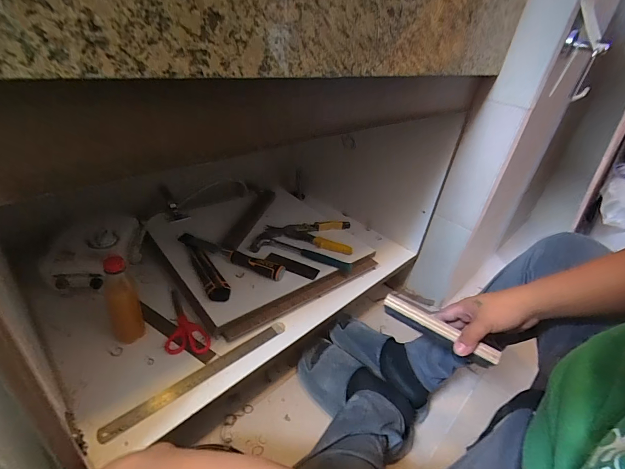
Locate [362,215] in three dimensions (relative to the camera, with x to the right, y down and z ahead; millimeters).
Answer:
(196, -74, 1274)

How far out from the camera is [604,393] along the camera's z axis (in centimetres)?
25.4

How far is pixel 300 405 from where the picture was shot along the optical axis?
0.695m

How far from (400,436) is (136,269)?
0.664m

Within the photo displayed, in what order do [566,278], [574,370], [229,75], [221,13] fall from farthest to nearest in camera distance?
[566,278], [574,370], [229,75], [221,13]

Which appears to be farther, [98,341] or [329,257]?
[329,257]

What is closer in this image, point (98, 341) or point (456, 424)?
point (98, 341)

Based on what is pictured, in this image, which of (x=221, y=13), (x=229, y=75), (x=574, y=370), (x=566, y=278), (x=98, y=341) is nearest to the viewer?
(x=221, y=13)

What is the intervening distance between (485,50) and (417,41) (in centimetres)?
24.6

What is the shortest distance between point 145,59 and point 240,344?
52.8 cm

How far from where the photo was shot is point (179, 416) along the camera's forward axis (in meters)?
0.508

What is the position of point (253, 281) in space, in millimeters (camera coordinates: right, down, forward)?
(-131, 106, 728)

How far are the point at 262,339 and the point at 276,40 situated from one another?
1.734 ft

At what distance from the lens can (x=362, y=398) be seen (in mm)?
588

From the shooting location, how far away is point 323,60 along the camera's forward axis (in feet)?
1.116

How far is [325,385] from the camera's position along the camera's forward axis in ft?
2.249

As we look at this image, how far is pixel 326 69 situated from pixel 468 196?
622 millimetres

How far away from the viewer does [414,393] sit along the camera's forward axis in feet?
2.223

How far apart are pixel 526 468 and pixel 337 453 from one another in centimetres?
21.8

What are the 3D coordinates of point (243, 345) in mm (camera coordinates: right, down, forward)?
(-135, 216, 634)

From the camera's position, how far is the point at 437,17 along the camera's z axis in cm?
45.0

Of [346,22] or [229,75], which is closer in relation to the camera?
[229,75]

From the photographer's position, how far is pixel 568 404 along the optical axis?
28.1 centimetres
